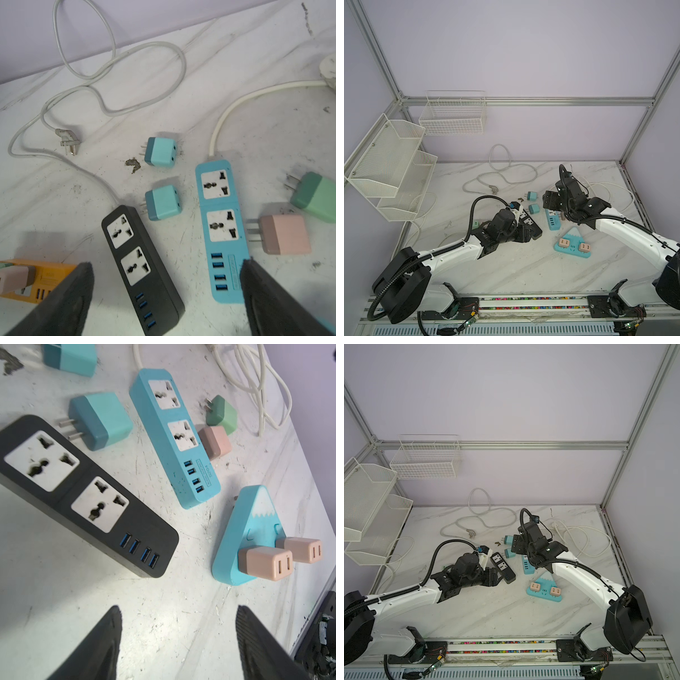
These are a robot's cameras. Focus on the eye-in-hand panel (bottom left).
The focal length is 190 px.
**Is the black strip at column 74, row 495 leftwards compared to the claw? Yes or no?**
Yes

**Is the pink plug at column 264, row 563 leftwards compared to the claw? Yes or no?**
No

**Is the teal triangle at column 246, row 524 leftwards compared to the claw? Yes or no?**
No

